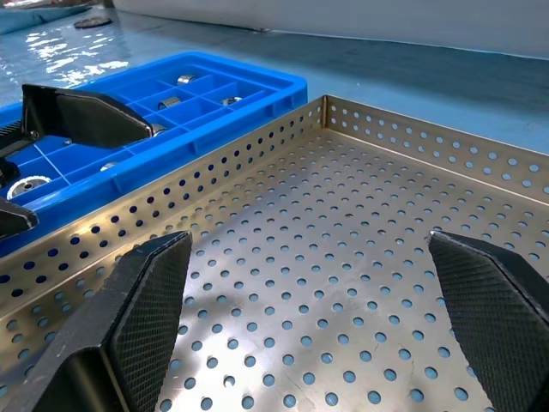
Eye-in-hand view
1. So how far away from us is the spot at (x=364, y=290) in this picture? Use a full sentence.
From the viewpoint of this photo, the spot at (x=364, y=290) is 220 mm away.
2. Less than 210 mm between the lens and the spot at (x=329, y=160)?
no
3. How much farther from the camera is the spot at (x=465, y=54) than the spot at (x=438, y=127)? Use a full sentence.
Relative to the camera, the spot at (x=465, y=54) is deeper than the spot at (x=438, y=127) by 252 mm.
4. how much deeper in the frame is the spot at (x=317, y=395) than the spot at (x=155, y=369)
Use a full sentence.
How much farther the spot at (x=317, y=395) is than the spot at (x=155, y=369) from the camera: 102 mm.
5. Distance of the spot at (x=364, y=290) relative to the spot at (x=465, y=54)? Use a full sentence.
The spot at (x=465, y=54) and the spot at (x=364, y=290) are 528 mm apart.
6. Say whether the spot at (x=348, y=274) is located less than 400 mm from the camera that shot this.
yes
